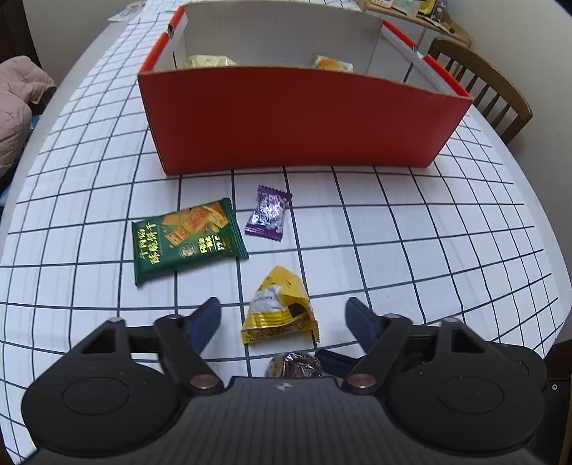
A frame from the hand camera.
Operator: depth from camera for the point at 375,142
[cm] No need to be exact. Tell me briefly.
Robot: Along the camera's viewing axis, the point at 375,142 is 22 cm out.
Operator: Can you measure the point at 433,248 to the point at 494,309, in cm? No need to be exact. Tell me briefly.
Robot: The real-world distance between the point at 433,248 and the point at 494,309 is approximately 10 cm.
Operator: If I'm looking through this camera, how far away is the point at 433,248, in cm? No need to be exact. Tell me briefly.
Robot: The distance from the camera to the point at 433,248 is 22 cm.
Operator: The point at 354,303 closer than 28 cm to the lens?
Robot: yes
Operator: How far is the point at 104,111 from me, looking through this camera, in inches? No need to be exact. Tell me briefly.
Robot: The distance between the lens and the point at 104,111 is 10 in.
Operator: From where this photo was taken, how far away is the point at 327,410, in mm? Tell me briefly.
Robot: Seen from the camera, the point at 327,410 lies at a depth of 50 mm.
